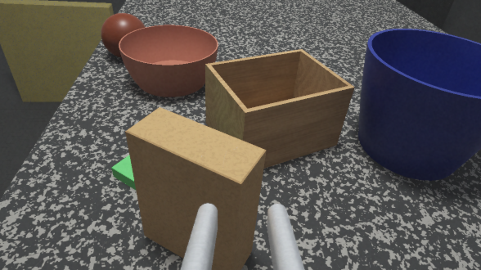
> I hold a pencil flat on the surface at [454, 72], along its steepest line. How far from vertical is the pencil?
10 degrees.
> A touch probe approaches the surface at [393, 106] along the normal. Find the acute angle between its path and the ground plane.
10 degrees.
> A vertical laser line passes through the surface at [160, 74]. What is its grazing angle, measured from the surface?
8 degrees.
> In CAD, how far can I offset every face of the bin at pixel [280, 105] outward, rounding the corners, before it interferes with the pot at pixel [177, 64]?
2.1 inches.
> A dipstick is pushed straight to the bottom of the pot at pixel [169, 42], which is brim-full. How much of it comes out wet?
2.2 inches.
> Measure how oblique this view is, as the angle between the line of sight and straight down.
51 degrees.
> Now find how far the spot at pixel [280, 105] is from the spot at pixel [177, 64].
6.6 inches.
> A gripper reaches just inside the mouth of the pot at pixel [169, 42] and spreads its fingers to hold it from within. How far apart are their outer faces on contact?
5.3 inches.
